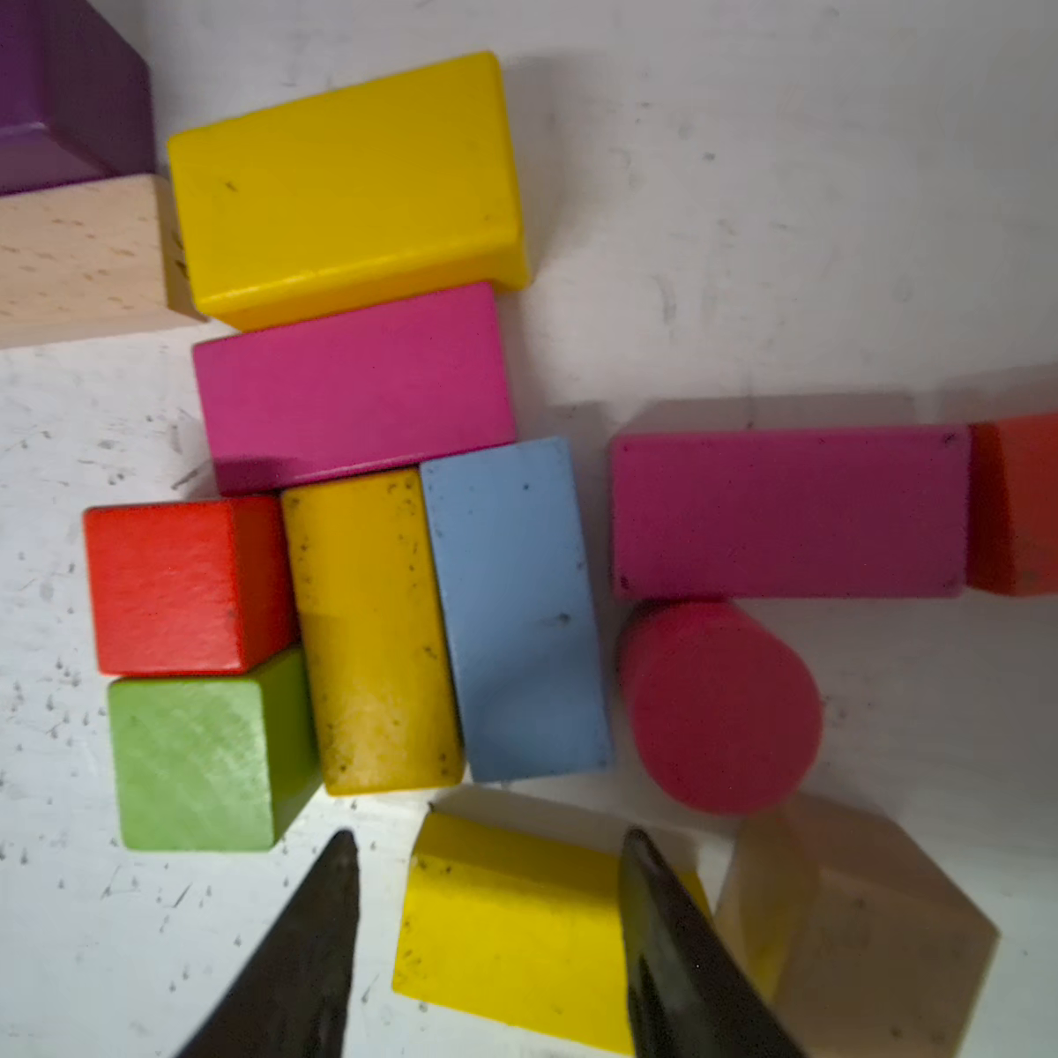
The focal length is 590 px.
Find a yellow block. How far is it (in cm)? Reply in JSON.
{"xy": [344, 196], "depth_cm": 9.9}
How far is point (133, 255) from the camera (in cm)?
11.7
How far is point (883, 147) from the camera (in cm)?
11.3
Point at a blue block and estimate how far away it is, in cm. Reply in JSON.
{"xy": [502, 494], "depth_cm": 11.2}
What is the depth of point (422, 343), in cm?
11.0
